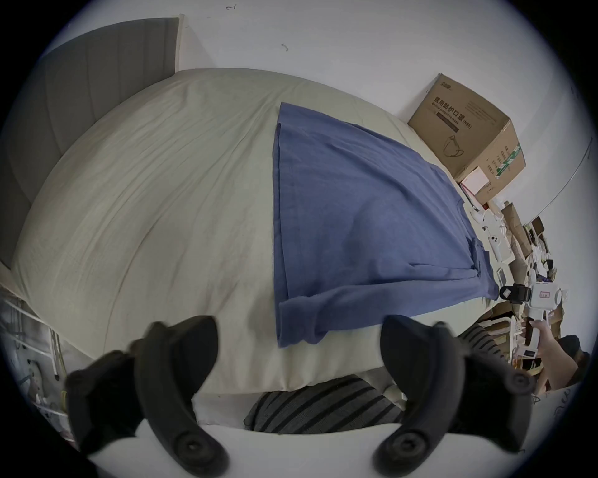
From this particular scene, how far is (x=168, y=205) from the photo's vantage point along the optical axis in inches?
6.42

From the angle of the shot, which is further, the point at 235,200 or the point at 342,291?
the point at 235,200

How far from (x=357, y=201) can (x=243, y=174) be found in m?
0.164

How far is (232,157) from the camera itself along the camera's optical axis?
0.222 meters

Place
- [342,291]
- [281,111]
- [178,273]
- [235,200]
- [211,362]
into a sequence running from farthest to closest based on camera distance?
1. [281,111]
2. [235,200]
3. [342,291]
4. [178,273]
5. [211,362]

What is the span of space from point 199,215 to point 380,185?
0.942ft

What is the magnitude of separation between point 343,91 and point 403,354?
46.92 inches

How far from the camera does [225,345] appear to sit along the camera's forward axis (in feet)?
0.394

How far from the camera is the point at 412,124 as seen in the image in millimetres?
891

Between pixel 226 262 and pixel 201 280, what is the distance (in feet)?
0.097

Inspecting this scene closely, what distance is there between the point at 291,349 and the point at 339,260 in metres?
0.104

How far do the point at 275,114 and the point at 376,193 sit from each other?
28.0cm

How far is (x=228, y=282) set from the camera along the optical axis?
14.7 centimetres

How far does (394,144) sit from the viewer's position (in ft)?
1.383

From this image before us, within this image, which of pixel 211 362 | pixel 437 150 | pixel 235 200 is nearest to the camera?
pixel 211 362

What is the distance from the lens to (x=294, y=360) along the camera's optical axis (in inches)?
5.11

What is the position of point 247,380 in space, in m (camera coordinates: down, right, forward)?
(0.115, -0.042, 0.111)

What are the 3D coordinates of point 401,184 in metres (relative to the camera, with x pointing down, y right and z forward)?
(-0.111, 0.205, 0.306)

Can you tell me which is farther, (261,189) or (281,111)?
(281,111)

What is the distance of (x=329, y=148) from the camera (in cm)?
30.1

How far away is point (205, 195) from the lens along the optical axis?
0.598 feet

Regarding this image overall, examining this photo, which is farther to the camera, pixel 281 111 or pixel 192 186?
pixel 281 111

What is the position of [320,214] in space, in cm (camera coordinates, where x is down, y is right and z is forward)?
(-3.1, 2.6, 21.4)
